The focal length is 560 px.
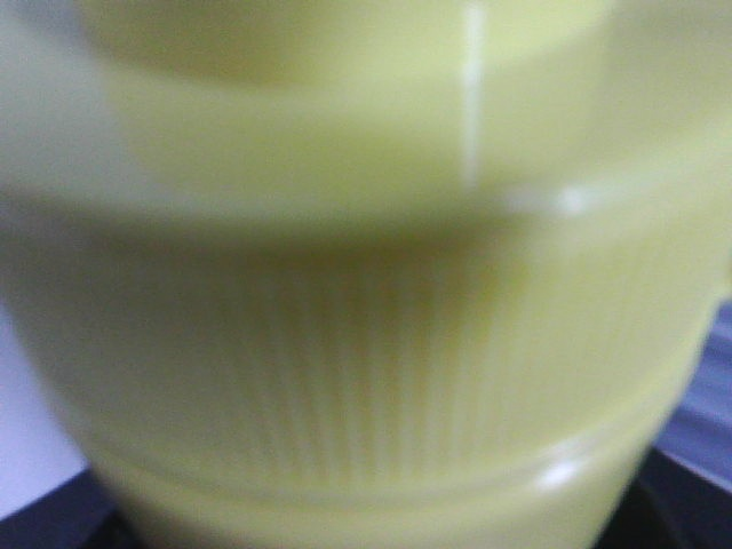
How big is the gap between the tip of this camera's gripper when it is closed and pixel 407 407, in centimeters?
3.0

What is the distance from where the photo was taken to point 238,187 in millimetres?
126

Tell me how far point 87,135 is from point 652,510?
6.64 inches

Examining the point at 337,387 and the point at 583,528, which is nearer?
the point at 583,528

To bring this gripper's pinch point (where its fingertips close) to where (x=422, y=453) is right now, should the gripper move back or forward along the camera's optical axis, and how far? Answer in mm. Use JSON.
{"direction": "back", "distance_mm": 29}

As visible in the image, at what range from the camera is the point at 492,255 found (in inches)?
4.67

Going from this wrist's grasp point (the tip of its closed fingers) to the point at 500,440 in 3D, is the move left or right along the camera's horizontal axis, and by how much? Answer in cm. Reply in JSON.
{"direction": "right", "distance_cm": 1.8}

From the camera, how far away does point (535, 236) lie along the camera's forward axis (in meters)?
0.155

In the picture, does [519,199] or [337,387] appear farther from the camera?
[519,199]

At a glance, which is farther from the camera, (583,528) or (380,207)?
(380,207)

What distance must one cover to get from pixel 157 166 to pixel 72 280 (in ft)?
0.166

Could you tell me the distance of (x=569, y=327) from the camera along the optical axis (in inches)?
5.22

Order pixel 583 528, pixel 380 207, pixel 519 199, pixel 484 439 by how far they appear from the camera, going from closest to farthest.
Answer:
pixel 583 528, pixel 484 439, pixel 380 207, pixel 519 199

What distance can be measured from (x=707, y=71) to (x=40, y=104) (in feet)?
0.809

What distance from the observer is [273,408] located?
3.79 inches

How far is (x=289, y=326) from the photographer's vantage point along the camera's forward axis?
9.6cm

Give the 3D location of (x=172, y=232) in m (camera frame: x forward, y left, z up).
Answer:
(0.114, 0.038, 0.006)

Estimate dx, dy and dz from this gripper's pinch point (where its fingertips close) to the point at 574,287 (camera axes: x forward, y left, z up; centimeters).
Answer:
(3.9, -5.5, 2.5)

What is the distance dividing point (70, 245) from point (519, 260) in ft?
0.316

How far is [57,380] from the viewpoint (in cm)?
12.3

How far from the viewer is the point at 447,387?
3.78 inches

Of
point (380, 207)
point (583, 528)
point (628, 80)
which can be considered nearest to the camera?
point (583, 528)

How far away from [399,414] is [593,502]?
0.029 meters

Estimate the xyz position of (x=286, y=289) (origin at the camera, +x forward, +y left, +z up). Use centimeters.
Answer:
(10.0, 1.3, -0.5)

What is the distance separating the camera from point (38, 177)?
0.132m

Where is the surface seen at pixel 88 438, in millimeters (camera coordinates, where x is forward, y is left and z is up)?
(113, 54, -35)

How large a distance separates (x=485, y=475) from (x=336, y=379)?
0.028 m
